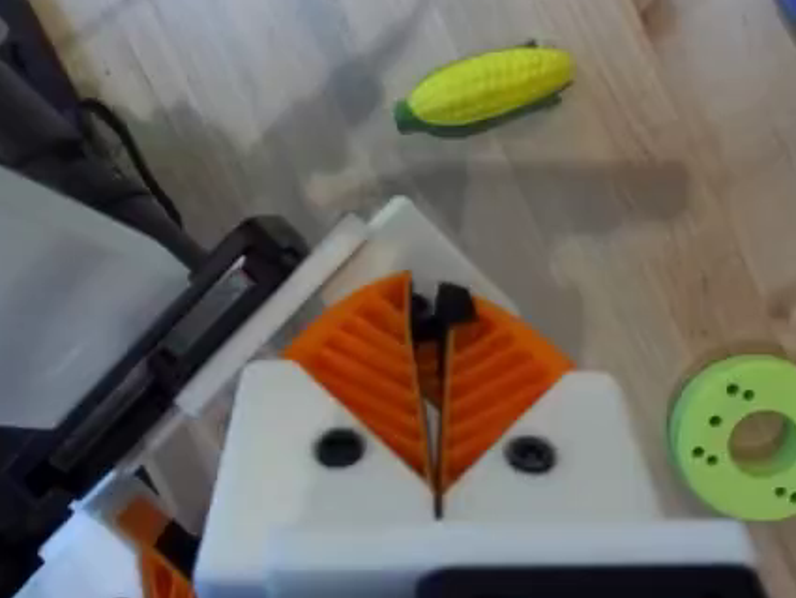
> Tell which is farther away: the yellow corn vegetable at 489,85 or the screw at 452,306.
yellow corn vegetable
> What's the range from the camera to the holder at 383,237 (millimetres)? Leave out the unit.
197
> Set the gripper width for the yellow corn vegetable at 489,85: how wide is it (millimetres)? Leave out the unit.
36
